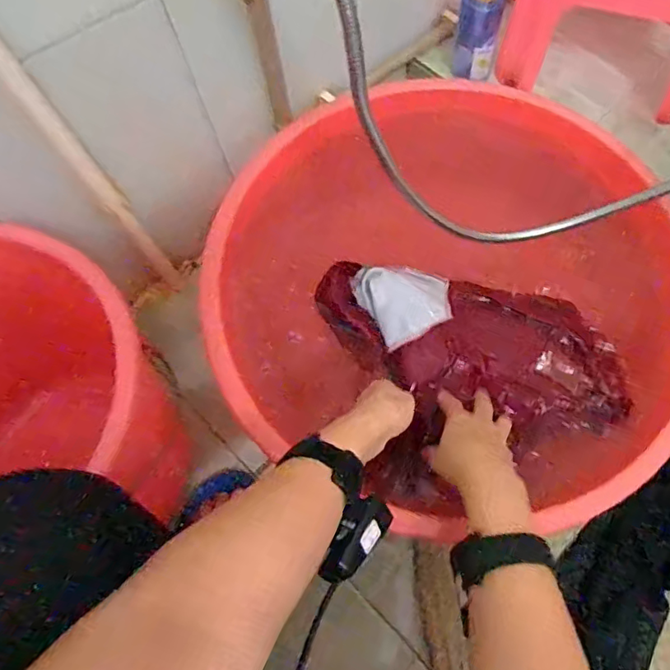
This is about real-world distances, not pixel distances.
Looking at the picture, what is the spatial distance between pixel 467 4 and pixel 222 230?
0.465 metres

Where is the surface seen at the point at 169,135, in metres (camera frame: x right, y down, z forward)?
(-0.185, -0.233, 0.648)

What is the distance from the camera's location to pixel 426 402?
0.594m

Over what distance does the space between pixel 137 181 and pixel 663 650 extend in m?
0.830

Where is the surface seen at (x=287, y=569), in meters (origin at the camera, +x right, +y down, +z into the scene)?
(-0.026, 0.143, 0.346)

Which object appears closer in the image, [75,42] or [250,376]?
[75,42]

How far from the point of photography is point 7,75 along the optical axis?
50.0 centimetres

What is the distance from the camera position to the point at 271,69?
25.72 inches

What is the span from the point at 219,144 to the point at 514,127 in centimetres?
37.9

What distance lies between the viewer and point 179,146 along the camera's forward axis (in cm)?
66.6

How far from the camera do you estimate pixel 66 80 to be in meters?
0.527

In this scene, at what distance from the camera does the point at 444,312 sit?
2.017ft

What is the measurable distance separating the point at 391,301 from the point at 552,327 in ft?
0.631

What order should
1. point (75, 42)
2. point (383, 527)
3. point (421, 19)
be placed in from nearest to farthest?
1. point (383, 527)
2. point (75, 42)
3. point (421, 19)

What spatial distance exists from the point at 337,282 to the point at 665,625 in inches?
22.41

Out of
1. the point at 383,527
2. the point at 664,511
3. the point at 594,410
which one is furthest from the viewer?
the point at 664,511

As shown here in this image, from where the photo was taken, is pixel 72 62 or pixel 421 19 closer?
pixel 72 62

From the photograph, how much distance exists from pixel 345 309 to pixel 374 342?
0.178 feet

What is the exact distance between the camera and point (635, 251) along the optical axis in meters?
0.596

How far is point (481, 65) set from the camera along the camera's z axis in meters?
0.748

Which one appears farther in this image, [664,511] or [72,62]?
[664,511]

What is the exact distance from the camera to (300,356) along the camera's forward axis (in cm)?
62.5

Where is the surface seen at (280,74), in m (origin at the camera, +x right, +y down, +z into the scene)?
(-0.062, -0.320, 0.662)
